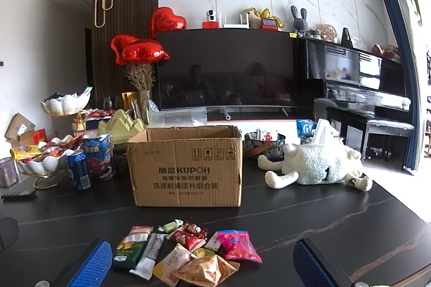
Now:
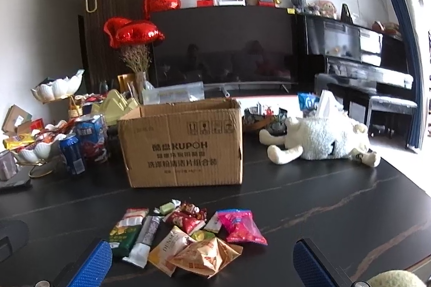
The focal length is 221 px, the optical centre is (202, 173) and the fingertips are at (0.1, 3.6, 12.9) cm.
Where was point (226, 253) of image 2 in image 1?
[225, 268]
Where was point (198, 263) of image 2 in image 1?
[200, 277]
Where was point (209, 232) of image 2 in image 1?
[209, 250]
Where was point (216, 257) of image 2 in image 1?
[215, 272]
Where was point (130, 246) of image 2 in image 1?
[136, 260]
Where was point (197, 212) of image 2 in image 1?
[198, 232]
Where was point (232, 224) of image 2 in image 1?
[230, 243]
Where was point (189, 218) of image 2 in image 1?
[191, 236]
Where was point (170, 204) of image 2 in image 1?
[174, 223]
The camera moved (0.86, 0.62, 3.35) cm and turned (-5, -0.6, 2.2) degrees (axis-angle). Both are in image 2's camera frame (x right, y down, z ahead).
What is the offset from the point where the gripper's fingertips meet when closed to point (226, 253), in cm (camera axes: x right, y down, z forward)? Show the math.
In image 1: (225, 268)
Lens distortion: small
With the camera's turn undone = (225, 268) rotated by (5, 0.6, -2.2) degrees = (230, 245)
Shift in y = 245 - 253 = -8 px, too small to triangulate
Estimated depth: about 25.5 cm
Right of the camera: about 2.9 cm
Down from the camera: about 9.7 cm
From the fingertips = (right, down, depth) - fingertips = (2.9, 9.7, 25.5) - (0.1, 3.6, 12.9) = (2.8, 6.1, 12.6) cm
Between the fingers? no
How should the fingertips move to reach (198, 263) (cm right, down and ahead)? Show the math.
In image 1: (200, 277)
Lens distortion: small
With the camera's turn undone = (200, 277) rotated by (5, 0.6, -2.2) degrees = (206, 254)
Shift in y = 254 - 263 = -9 px, too small to triangulate
Estimated depth: about 23.5 cm
Right of the camera: about -0.4 cm
Down from the camera: about 10.2 cm
From the fingertips = (right, down, depth) - fingertips = (-0.4, 10.2, 23.5) - (0.1, 3.6, 12.9) = (-0.5, 6.6, 10.6) cm
Between the fingers? no
